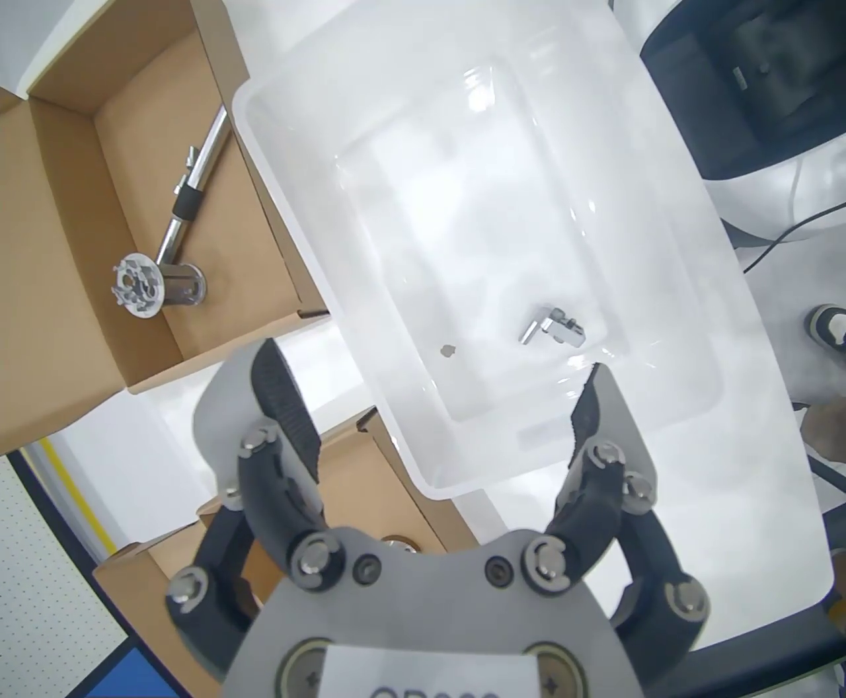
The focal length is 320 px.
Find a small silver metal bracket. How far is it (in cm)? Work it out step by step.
Pixel: (553, 327)
Endpoints: (528, 325), (583, 329)
Apparent size = √((583 − 528)² + (329 − 325)²) = 55 px
Physical size ≈ 4.3 cm
Depth = focal length × physical size / apparent size = 320 × 4.3 / 55 = 25.0 cm
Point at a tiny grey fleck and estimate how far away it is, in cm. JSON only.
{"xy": [448, 349], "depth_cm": 28.6}
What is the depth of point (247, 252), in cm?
29.8
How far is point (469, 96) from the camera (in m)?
0.243
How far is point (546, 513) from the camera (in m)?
0.302
